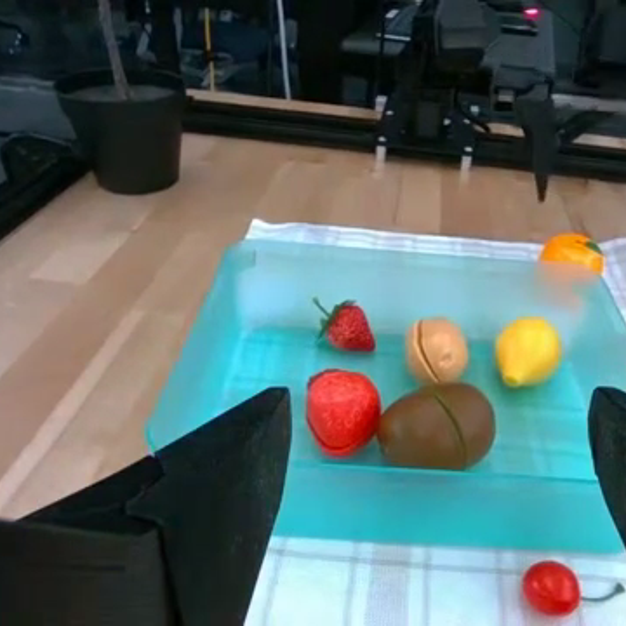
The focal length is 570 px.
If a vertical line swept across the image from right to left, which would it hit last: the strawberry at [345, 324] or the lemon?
the strawberry
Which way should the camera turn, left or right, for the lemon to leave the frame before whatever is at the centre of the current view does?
left
